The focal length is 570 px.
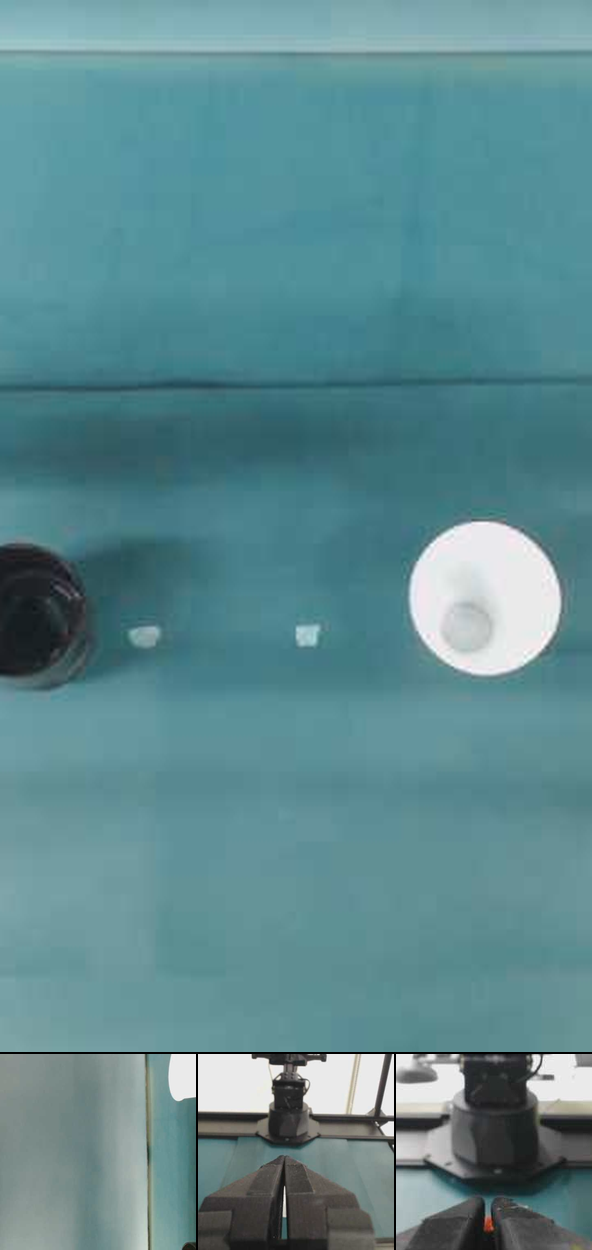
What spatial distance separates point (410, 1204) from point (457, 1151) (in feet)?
0.409

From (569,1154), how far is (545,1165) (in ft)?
0.260

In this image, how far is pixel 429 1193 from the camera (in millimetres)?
753

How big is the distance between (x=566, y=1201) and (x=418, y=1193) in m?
0.195

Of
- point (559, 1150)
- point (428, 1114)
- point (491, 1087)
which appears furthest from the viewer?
point (428, 1114)

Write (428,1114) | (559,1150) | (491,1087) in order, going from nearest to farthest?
(491,1087) < (559,1150) < (428,1114)

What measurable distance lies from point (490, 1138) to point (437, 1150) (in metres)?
0.111

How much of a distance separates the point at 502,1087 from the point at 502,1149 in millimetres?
89

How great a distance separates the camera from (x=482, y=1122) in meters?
0.756

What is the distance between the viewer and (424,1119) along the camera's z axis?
955 mm

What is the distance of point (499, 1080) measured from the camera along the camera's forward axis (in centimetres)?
72.9

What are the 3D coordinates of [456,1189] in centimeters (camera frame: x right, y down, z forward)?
(-5.0, 5.1, 76.4)

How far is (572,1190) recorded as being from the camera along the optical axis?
766 mm

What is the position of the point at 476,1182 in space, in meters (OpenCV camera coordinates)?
(-0.024, 0.041, 0.772)

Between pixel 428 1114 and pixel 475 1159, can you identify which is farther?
pixel 428 1114

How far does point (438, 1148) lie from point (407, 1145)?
72 mm

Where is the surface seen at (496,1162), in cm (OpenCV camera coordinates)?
(0.3, 1.5, 78.6)

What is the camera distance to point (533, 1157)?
2.671 ft

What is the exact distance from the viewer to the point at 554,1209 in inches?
28.20

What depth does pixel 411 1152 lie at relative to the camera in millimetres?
875

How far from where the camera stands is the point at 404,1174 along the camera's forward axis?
2.637ft
